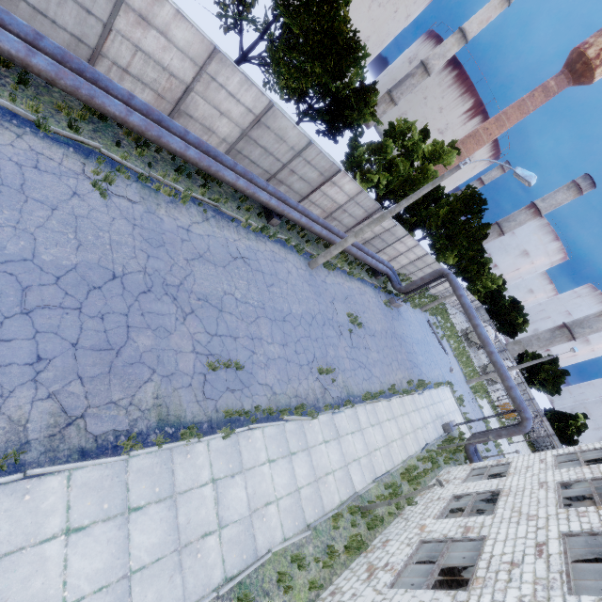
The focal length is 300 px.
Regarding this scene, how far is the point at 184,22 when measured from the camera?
10164 millimetres

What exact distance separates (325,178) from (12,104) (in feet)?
45.0

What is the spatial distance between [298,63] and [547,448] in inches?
2466

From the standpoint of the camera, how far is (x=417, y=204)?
27422mm

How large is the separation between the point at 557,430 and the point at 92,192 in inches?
2661

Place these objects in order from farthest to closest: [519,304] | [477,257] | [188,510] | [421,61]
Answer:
1. [421,61]
2. [519,304]
3. [477,257]
4. [188,510]

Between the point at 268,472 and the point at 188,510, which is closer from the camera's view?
the point at 188,510

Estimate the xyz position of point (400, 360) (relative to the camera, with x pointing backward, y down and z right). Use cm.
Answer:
(-2141, 425, 706)

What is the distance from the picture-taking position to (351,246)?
809 inches

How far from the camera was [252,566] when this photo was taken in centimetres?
718

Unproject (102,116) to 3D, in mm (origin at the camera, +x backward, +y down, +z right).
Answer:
(-10094, -6198, -6671)

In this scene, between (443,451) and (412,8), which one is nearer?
(443,451)

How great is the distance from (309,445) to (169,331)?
6.26 metres

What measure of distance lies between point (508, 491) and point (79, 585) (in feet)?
45.9

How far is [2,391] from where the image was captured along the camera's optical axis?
542cm

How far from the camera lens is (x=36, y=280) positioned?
661cm

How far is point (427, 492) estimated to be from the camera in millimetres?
14820

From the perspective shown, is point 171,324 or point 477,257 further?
point 477,257

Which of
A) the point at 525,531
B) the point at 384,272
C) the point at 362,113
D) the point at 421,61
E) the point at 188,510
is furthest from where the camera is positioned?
the point at 421,61

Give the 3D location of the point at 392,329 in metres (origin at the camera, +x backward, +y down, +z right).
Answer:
(-23.23, 2.21, 7.08)

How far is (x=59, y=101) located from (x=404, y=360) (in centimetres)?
2246

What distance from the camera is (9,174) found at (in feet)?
23.6

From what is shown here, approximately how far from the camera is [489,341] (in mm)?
20844
